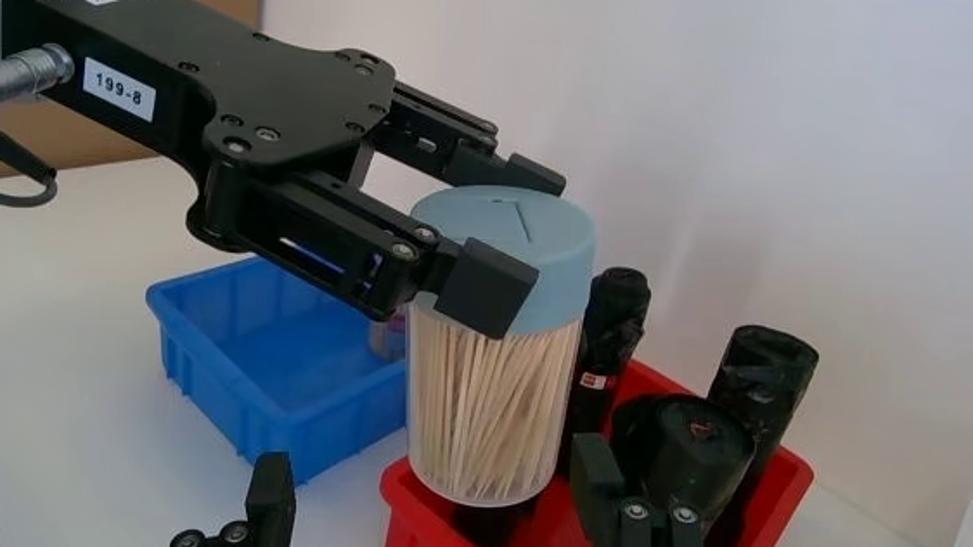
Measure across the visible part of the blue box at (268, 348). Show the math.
True size ≈ 17.9 cm
Edges: (199, 274), (361, 448)
Apparent size = √((361 − 199)² + (448 − 274)²) = 238 px
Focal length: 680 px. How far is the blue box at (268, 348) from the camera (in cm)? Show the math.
Depth = focal length × true size / apparent size = 680 × 17.9 / 238 = 51.1 cm
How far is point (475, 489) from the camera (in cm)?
19.1
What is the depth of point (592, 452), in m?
0.156
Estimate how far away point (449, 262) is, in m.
0.152
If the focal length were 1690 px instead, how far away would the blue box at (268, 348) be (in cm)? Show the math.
Depth = focal length × true size / apparent size = 1690 × 17.9 / 238 = 127.1 cm
